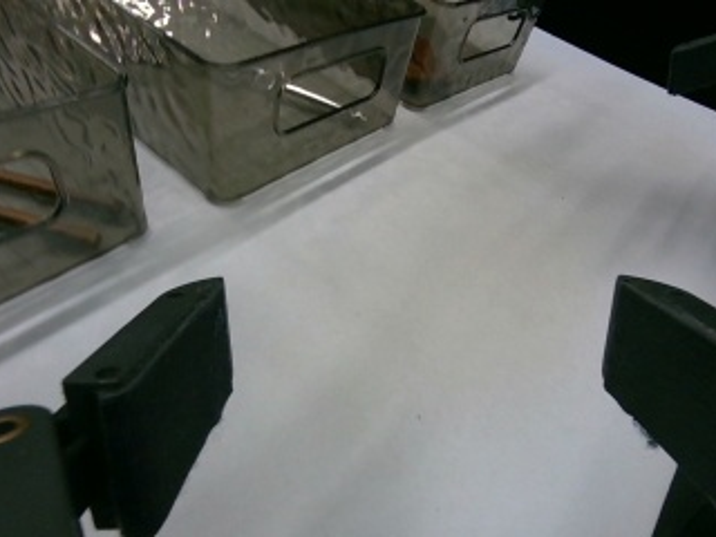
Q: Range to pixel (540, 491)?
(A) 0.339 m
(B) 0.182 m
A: (B)
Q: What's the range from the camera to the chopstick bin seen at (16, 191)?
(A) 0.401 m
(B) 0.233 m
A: (B)
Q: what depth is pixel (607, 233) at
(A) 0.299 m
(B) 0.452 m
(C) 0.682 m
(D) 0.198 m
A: (A)
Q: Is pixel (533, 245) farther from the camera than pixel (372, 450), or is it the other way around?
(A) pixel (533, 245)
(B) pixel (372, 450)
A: (A)
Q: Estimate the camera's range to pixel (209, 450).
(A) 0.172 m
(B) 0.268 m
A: (A)
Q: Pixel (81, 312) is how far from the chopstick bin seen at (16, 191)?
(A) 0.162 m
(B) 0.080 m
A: (B)
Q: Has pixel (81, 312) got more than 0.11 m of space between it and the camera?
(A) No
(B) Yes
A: (B)
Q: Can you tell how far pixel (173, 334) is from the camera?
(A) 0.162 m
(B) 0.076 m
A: (B)
